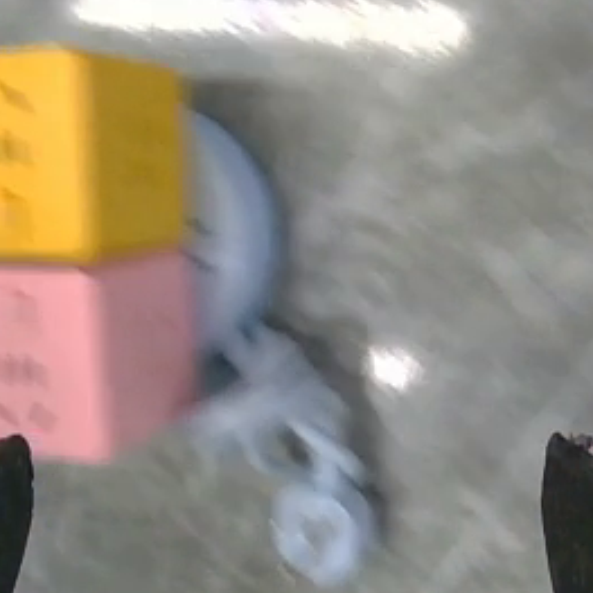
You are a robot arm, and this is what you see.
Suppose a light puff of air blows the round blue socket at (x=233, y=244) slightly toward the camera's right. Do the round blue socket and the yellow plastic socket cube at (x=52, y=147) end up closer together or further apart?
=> further apart
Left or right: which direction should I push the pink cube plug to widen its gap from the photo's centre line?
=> left
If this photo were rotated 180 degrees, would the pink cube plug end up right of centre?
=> yes
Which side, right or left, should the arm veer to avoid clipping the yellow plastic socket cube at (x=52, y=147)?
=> right
